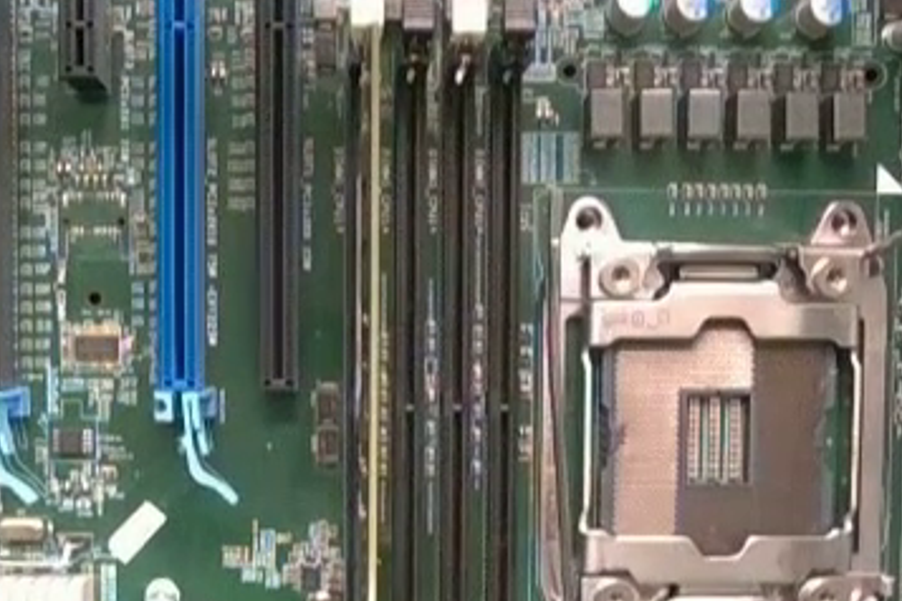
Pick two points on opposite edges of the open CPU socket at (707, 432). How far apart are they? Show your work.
Real span ≈ 7.8 cm
Edges: (538, 434), (884, 431)
Span in the image = √((884 − 538)² + (434 − 431)²) = 346 px
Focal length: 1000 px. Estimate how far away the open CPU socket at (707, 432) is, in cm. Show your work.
Distance from the camera = focal length × real span / span in the image = 1000 × 7.8 / 346 = 22.5 cm
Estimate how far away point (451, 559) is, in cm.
21.8
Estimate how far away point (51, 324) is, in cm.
21.8
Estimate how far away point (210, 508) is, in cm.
22.0
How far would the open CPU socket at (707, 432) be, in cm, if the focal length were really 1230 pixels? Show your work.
Distance from the camera = focal length × real span / span in the image = 1230 × 7.8 / 346 = 27.7 cm
